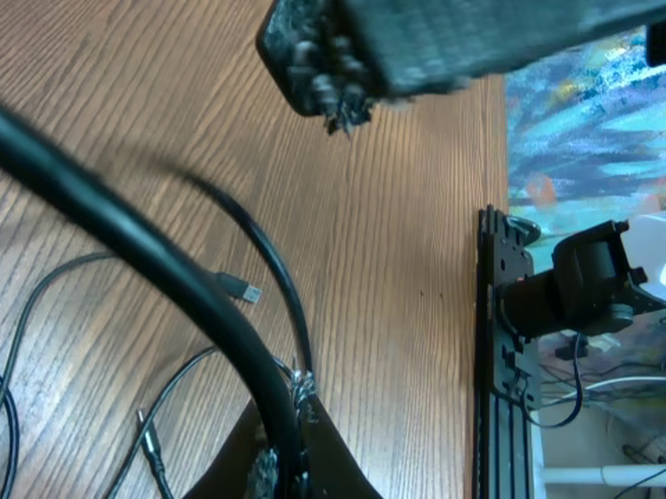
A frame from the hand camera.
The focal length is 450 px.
the black rail @ (484, 374) vs the point at (643, 433) nearer camera: The black rail @ (484, 374).
depth at the point at (292, 251): 420 mm.
the point at (508, 431) depth estimate: 457 mm.
closer to viewer the point at (267, 420) vs the point at (373, 153): The point at (267, 420).
